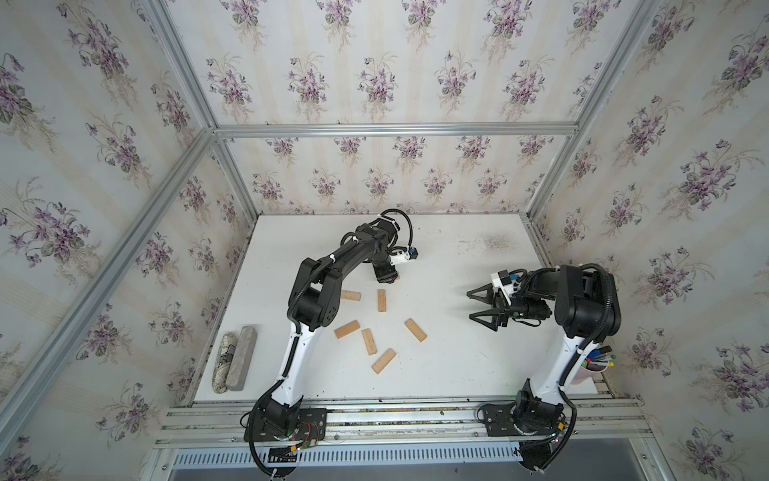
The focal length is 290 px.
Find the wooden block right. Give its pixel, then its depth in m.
(414, 328), 0.913 m
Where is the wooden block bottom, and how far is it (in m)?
(379, 365), 0.837 m
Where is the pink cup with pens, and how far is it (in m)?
(596, 360), 0.766 m
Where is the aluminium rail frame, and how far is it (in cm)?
(617, 423), 75.2 cm
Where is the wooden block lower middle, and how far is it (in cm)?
(370, 345), 87.3 cm
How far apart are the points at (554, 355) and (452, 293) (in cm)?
42.1
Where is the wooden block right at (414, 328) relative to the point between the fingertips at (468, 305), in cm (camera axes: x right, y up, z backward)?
-14.8, -8.7, -6.8
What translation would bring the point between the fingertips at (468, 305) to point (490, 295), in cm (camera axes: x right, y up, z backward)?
7.6, 2.2, -3.3
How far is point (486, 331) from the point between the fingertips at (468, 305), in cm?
8.7
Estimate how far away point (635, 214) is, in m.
0.799
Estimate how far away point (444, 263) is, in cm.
107.9
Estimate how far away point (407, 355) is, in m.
0.863
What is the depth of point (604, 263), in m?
0.908
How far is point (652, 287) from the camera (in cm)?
74.8
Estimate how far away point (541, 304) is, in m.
0.796
